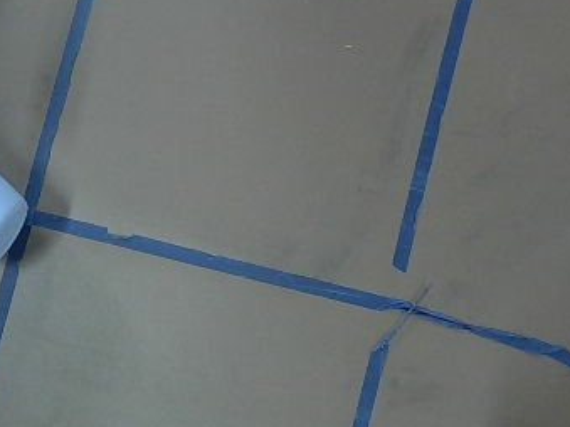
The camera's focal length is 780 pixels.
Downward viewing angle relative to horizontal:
86°
